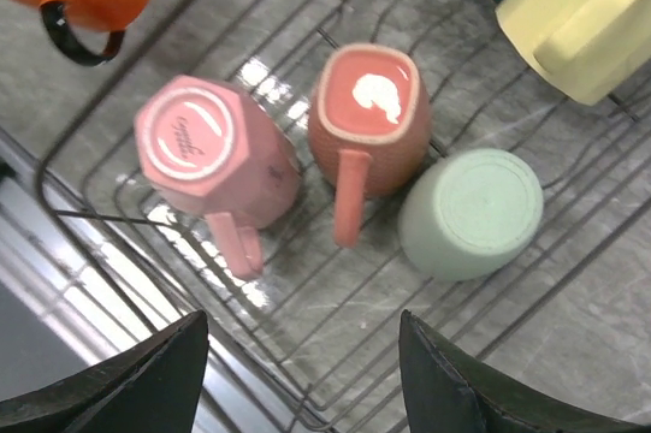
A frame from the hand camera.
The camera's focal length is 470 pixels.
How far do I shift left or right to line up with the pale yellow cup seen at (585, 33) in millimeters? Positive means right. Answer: 126
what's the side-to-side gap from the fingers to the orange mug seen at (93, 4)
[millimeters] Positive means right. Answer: -119
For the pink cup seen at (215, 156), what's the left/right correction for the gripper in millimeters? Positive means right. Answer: -47
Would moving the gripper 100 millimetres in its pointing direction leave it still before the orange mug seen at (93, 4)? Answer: Yes
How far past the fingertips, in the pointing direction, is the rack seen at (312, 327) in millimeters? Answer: 117
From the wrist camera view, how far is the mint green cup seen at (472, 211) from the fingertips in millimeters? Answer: 120
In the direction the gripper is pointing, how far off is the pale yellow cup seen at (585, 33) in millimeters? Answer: 137
